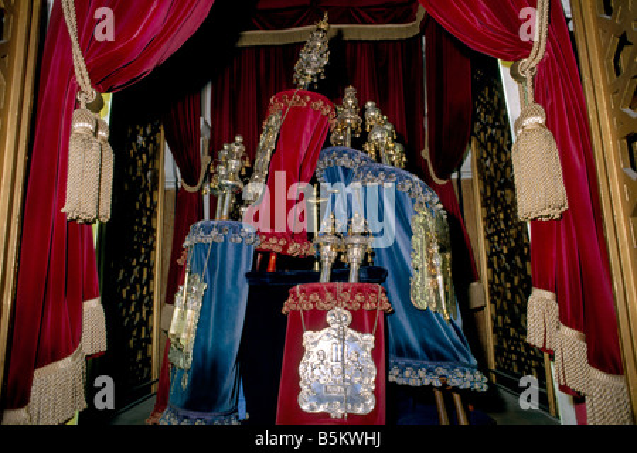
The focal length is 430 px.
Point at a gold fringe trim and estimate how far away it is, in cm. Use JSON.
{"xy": [333, 31], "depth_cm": 233.2}
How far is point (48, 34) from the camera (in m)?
1.154
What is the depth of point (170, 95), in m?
2.190
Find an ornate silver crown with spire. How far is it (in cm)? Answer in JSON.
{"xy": [313, 57], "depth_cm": 172.2}
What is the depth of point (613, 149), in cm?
102.7
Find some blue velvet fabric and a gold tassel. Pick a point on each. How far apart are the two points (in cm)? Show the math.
Blue velvet fabric: at (412, 324), depth ≈ 124.9 cm
Gold tassel: at (537, 169), depth ≈ 101.6 cm
Difference across the image ≈ 48.4 cm
Depth difference = 124.9 - 101.6 = 23.3 cm
Total distance = sqrt(difference across the image^2 + depth difference^2) = sqrt(48.4^2 + 23.3^2) = 53.7 cm
